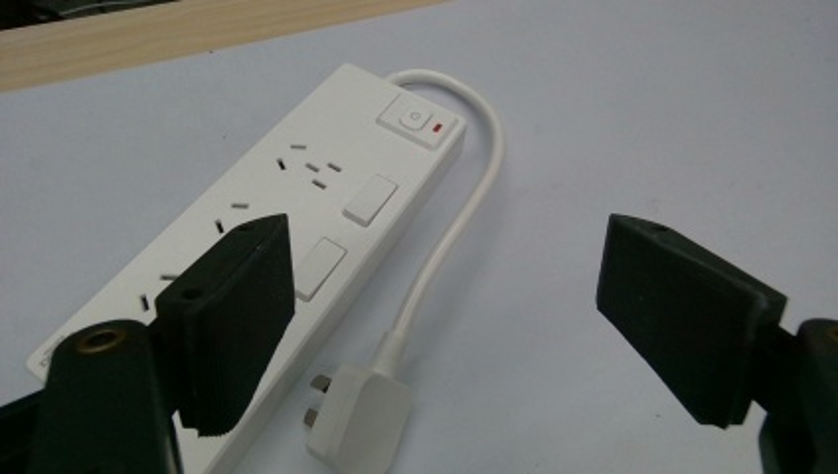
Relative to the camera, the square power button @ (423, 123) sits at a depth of 23.4 cm.
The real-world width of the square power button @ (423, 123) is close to 3.6 cm.
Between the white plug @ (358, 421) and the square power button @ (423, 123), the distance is 15.4 cm.
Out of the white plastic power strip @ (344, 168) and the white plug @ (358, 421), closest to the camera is the white plug.
